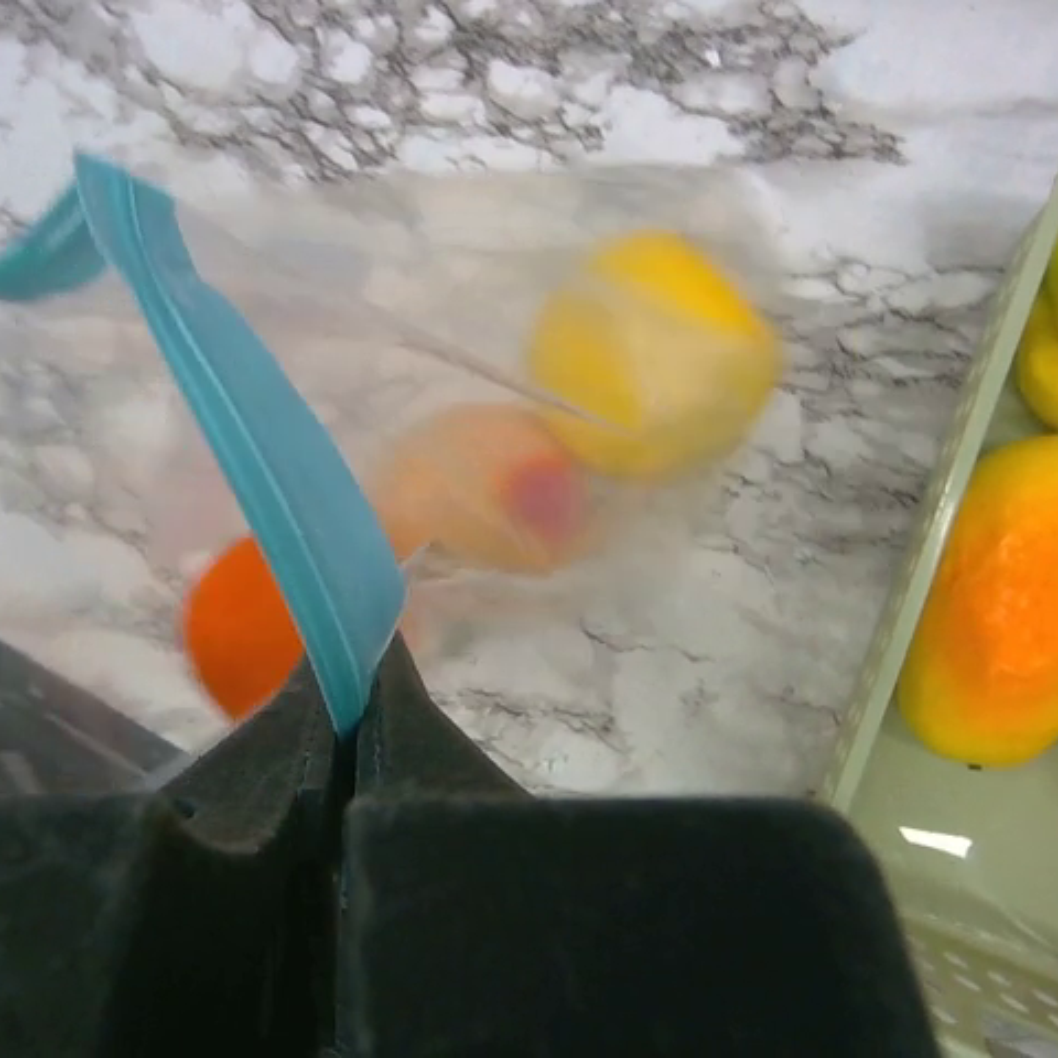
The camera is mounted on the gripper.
To grasp the yellow lemon at (666, 362), the gripper must open about 4in.
In the comparison between the yellow lemon at (666, 362) and the orange-yellow fruit at (999, 677), the closer to the camera is the orange-yellow fruit.
As the crow flies, the orange-yellow fruit at (999, 677) to the yellow lemon at (666, 362) is 7in.
